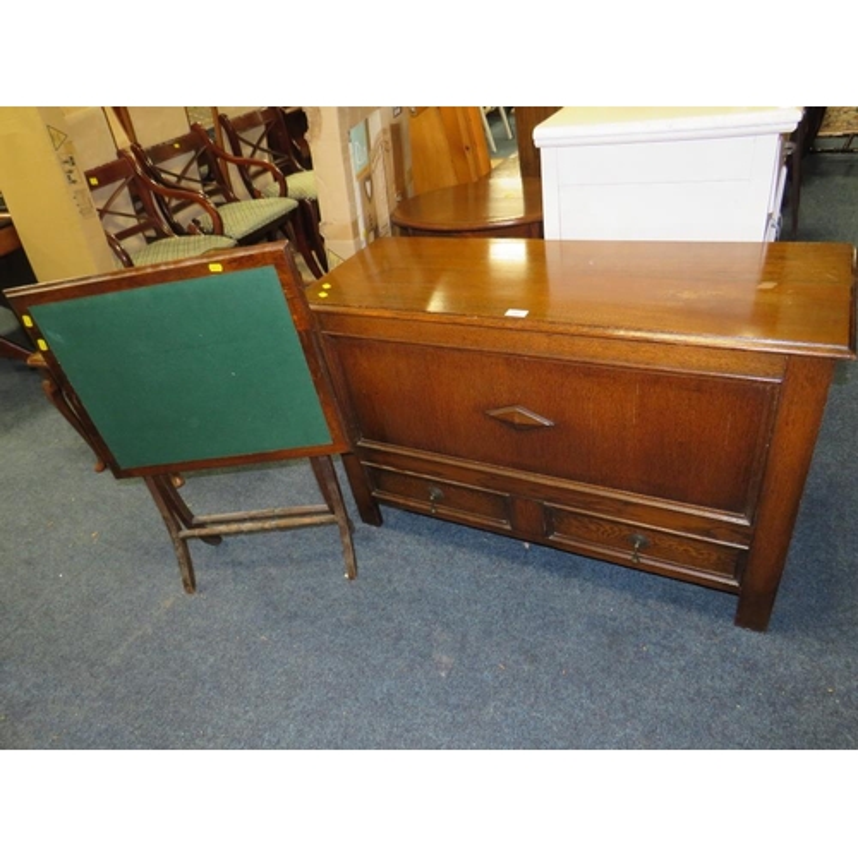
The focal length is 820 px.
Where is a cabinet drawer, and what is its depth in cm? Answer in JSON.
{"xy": [644, 546], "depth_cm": 167.1}
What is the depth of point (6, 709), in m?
1.739
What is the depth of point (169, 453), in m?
1.751
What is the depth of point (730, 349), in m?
1.360
